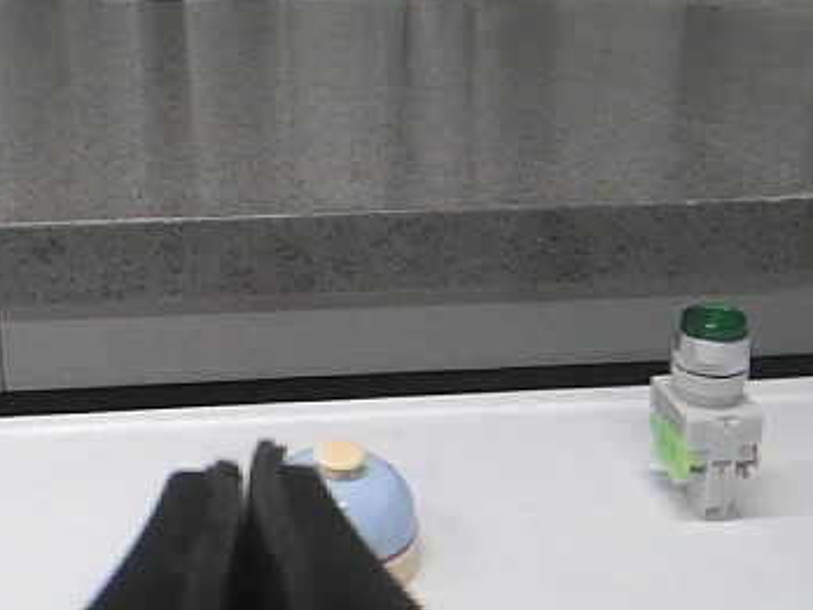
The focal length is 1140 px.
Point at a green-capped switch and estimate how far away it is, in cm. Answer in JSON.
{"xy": [709, 438], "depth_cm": 44.6}
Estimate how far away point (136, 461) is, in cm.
50.6
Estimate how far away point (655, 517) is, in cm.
46.2
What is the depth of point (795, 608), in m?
0.41
